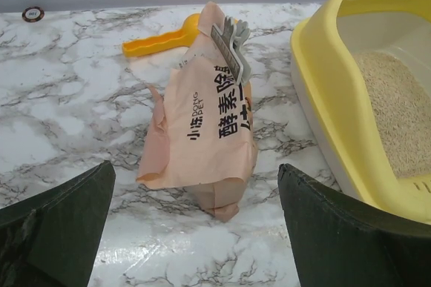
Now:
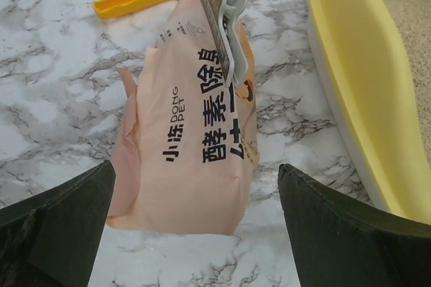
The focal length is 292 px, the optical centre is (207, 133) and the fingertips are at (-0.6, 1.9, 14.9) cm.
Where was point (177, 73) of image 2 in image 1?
[197, 82]
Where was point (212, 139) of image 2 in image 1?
[226, 121]
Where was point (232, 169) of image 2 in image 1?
[242, 138]
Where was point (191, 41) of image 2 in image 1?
[208, 60]
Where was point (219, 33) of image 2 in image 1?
[230, 53]
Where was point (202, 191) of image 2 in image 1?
[219, 158]
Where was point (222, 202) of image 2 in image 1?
[235, 161]
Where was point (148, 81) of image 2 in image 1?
[173, 91]
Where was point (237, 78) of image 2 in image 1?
[244, 79]
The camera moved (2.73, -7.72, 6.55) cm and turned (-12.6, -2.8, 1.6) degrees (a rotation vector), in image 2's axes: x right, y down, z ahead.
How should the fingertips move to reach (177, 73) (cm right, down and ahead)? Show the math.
Same point in image 1: (197, 82)
Lens distortion: small
Corrected for the turn = (197, 82) rotated by (12.6, 2.8, -1.6) degrees = (209, 12)
Disparity in y = 12 - 73 = -61 px
Pixels from centre = 12 - 133 = -121 px
Depth = (focal length * move down - pixels from centre * move ahead) / disparity = (292 * (-7.72) - (-121) * 6.55) / (-61) = (-2254.24 - (-792.55)) / (-61) = -1461.69 / (-61) = 24.0 cm
Right of the camera = (x - centre x) * depth / focal length = (177 - 207) * 24.0 / 292 = -2.5 cm
Down from the camera = (y - centre y) * depth / focal length = (73 - 133) * 24.0 / 292 = -4.9 cm
From the fingertips = (right, down, depth) - fingertips = (-2.5, -4.9, 24.0) - (-0.6, 1.9, 14.9) = (-1.9, -6.8, 9.1) cm
Is that point where the fingertips would close? no
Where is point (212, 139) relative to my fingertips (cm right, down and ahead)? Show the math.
Same point in image 1: (226, 121)
Lens distortion: small
Corrected for the turn = (226, 121) rotated by (12.6, 2.8, -1.6) degrees = (240, 54)
Disparity in y = 54 - 139 = -85 px
Pixels from centre = 54 - 133 = -79 px
Depth = (focal length * move down - pixels from centre * move ahead) / disparity = (292 * (-7.72) - (-79) * 6.55) / (-85) = (-2254.24 - (-517.45)) / (-85) = -1736.79 / (-85) = 20.4 cm
Right of the camera = (x - centre x) * depth / focal length = (212 - 207) * 20.4 / 292 = 0.3 cm
Down from the camera = (y - centre y) * depth / focal length = (139 - 133) * 20.4 / 292 = 0.4 cm
From the fingertips = (right, down, depth) - fingertips = (0.3, 0.4, 20.4) - (-0.6, 1.9, 14.9) = (0.9, -1.5, 5.5) cm
Is that point where the fingertips would close? no
